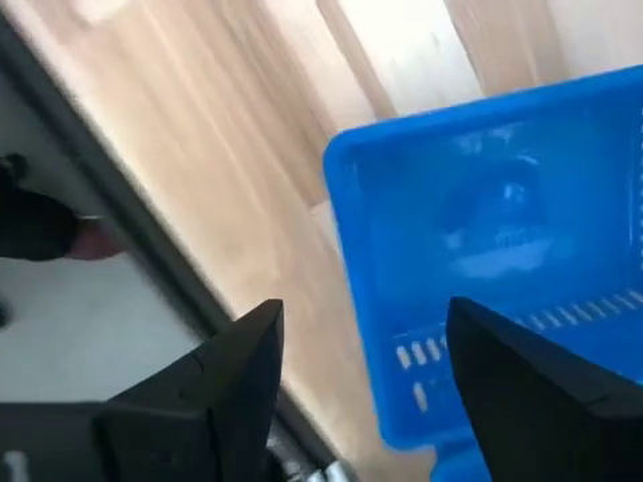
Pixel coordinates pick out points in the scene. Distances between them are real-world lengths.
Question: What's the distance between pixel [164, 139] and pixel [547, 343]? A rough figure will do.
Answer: 16 centimetres or so.

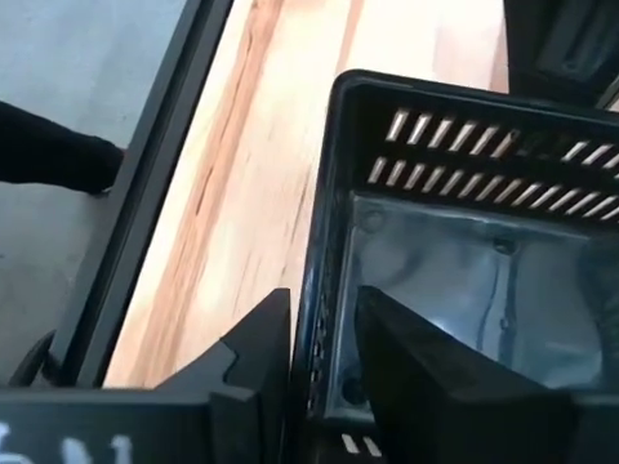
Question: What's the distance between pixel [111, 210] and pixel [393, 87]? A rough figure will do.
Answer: 11 centimetres or so.

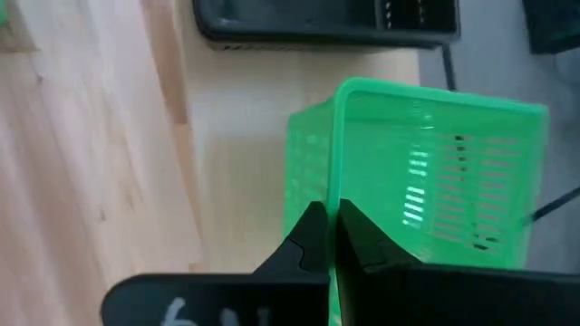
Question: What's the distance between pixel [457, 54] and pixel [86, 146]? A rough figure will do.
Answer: 190 centimetres or so.

